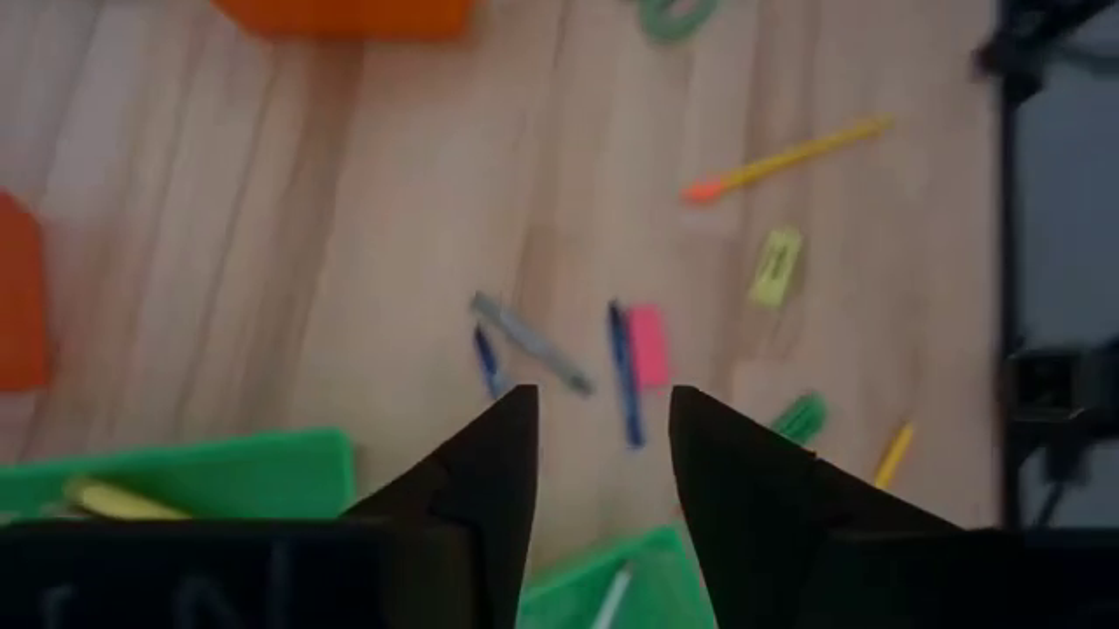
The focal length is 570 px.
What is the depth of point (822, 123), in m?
0.391
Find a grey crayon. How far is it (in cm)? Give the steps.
Position in the image: (486, 308)
Opposite edges: (474, 297), (593, 390)
Size in pixels = sqrt((593 - 474)^2 + (390 - 297)^2) = 151 px
Actual size ≈ 8.7 cm
Distance = focal length * actual size / size in pixels = 570 * 8.7 / 151 = 32.8 cm
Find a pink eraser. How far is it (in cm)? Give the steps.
Position in the image: (647, 331)
Opposite edges: (642, 304), (654, 387)
Size in pixels = sqrt((654 - 642)^2 + (387 - 304)^2) = 84 px
Actual size ≈ 5.0 cm
Distance = focal length * actual size / size in pixels = 570 * 5.0 / 84 = 33.9 cm
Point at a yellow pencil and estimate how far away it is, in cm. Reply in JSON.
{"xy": [705, 191], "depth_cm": 36.0}
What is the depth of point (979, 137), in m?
0.416
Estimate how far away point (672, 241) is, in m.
0.356
